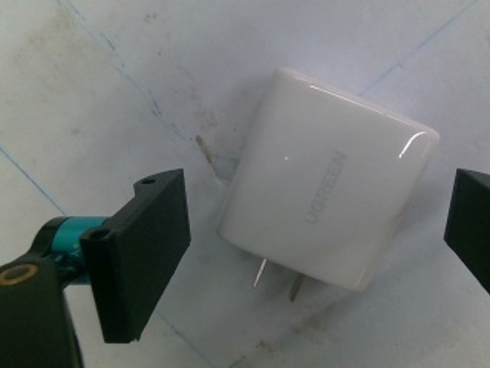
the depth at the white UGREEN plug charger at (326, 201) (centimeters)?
About 8.6 centimeters from the camera.
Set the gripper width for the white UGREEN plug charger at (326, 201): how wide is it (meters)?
My estimate is 0.044 meters.
